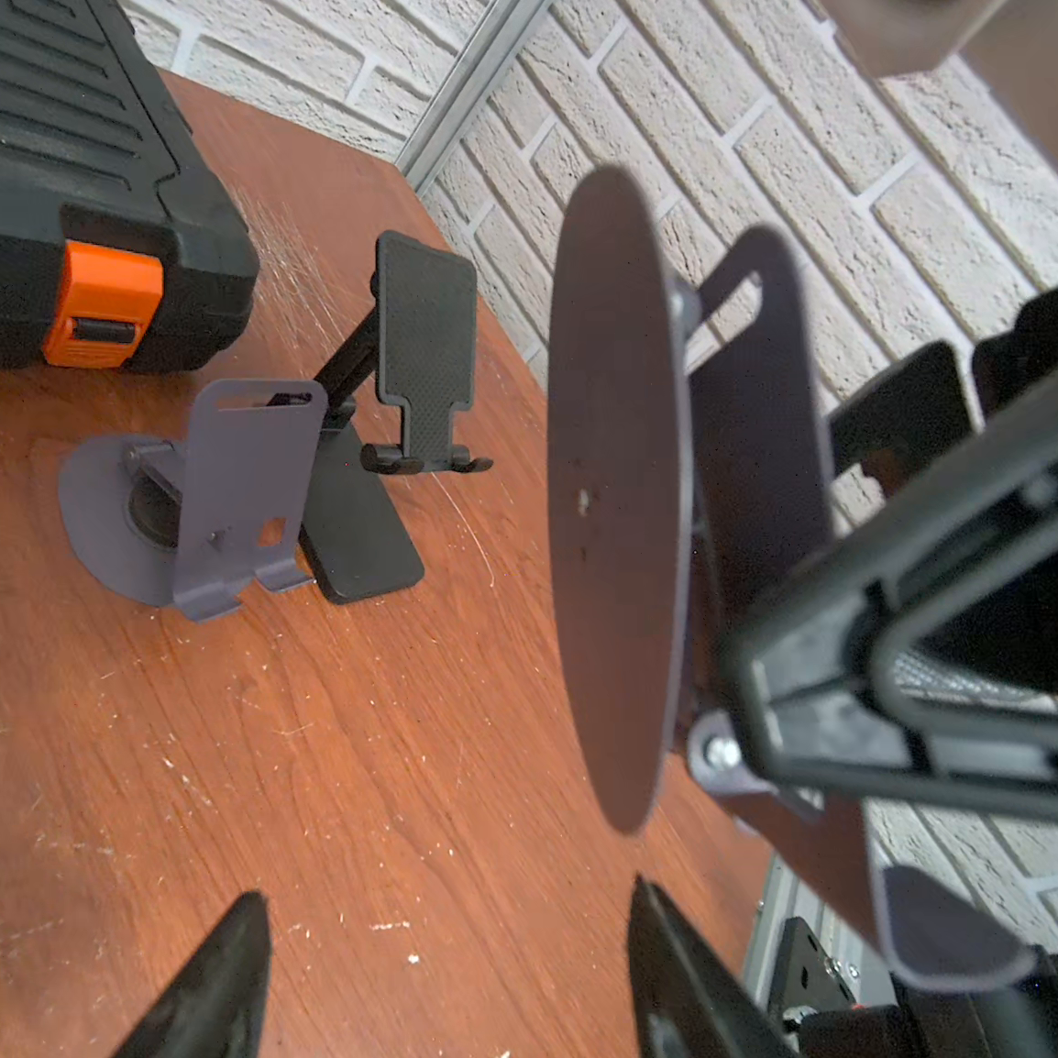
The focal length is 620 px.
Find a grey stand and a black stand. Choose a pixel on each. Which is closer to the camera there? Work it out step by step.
Grey stand: pixel (184, 513), depth ≈ 21.5 cm
Black stand: pixel (410, 342), depth ≈ 27.6 cm
Compare the depths: 21.5 < 27.6
Closer to the camera: grey stand
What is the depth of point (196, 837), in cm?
21.9
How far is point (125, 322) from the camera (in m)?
0.255
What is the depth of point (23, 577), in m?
0.224
